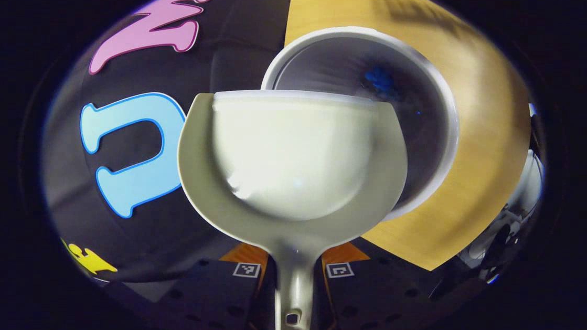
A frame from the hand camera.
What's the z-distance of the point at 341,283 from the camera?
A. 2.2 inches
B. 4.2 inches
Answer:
A. 2.2 inches
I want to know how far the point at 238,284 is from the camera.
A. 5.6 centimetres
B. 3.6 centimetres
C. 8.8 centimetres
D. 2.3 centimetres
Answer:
A. 5.6 centimetres
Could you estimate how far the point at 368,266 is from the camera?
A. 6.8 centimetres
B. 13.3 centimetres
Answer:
A. 6.8 centimetres
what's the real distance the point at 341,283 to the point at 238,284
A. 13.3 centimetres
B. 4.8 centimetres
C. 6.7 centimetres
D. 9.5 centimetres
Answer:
B. 4.8 centimetres
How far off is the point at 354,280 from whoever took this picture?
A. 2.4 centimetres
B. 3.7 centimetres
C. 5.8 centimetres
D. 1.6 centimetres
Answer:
C. 5.8 centimetres
